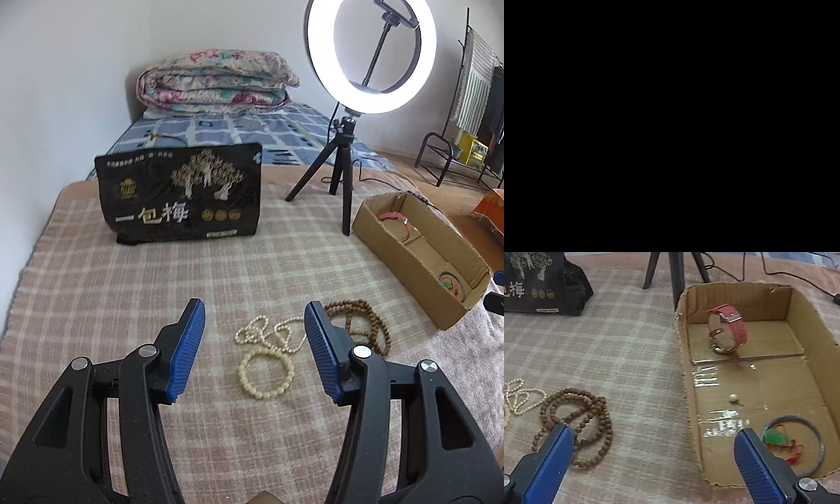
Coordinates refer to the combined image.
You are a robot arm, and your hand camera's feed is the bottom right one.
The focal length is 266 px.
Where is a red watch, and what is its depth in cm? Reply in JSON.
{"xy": [729, 327], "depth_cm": 28.8}
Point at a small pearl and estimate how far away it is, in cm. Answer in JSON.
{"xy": [733, 399], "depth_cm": 28.1}
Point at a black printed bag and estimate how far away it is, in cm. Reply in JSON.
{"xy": [524, 278], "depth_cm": 41.2}
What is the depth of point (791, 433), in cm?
23.7
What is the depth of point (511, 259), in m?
0.393
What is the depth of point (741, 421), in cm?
25.9
